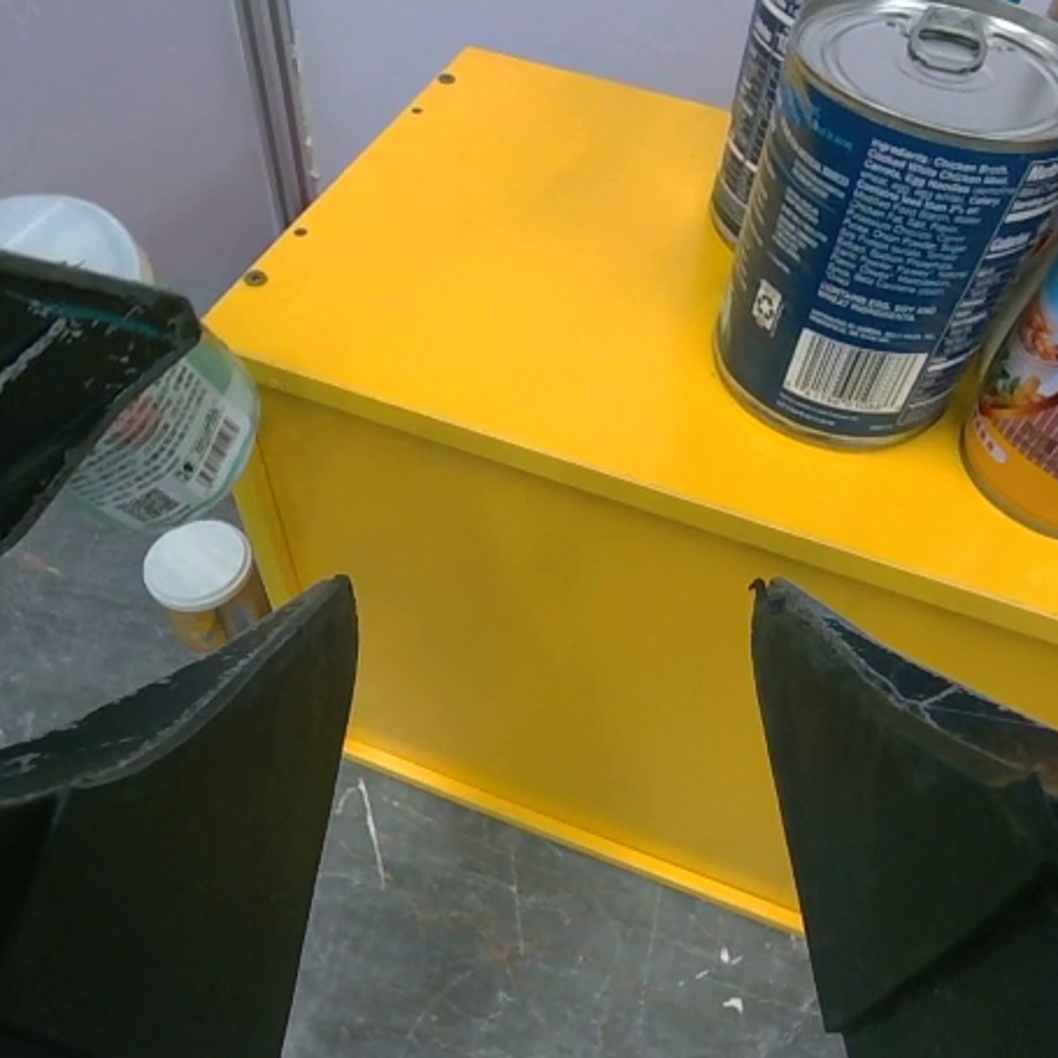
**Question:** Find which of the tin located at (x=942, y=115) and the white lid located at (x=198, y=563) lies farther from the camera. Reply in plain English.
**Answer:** The more distant is the white lid.

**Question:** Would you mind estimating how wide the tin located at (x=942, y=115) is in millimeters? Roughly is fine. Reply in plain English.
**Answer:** The tin located at (x=942, y=115): about 78 millimetres.

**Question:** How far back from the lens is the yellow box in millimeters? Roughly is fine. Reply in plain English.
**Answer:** Around 291 millimetres.

